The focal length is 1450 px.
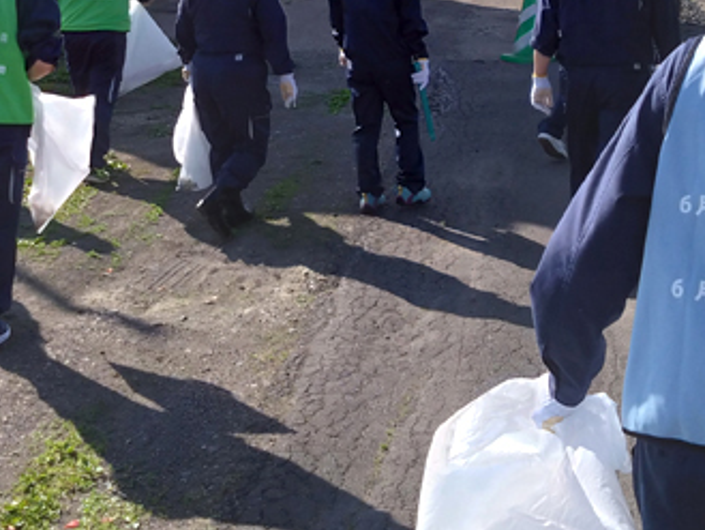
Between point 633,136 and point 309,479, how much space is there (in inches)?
108

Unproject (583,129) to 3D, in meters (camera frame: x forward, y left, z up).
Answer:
(7.76, -1.25, 0.73)

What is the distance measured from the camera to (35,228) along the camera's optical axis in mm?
7980

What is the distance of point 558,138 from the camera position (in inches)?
410

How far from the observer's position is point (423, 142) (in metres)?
11.3

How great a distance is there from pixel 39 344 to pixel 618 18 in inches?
132

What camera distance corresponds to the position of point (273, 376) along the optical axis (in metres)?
6.31

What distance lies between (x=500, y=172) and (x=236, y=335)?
3.81 m

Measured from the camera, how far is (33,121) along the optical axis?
6.73m

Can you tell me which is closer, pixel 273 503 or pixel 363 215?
pixel 273 503

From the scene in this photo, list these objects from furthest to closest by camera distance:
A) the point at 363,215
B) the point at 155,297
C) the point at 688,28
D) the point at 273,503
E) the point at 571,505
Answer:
the point at 688,28 > the point at 363,215 > the point at 155,297 > the point at 273,503 > the point at 571,505

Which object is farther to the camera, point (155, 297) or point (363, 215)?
point (363, 215)

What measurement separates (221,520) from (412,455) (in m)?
0.85

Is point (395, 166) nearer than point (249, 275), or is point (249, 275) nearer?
point (249, 275)

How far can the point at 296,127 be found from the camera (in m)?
11.9

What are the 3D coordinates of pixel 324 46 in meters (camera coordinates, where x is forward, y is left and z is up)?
(15.96, 0.31, 2.42)

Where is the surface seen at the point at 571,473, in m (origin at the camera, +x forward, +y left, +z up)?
(3.28, -0.49, -0.46)

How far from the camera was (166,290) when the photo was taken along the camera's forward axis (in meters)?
7.57

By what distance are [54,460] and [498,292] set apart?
2.79 m

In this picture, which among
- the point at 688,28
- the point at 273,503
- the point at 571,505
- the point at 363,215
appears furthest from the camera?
the point at 688,28

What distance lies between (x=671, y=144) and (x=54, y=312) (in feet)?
16.1

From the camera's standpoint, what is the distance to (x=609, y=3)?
7.47 meters

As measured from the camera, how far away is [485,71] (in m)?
14.4
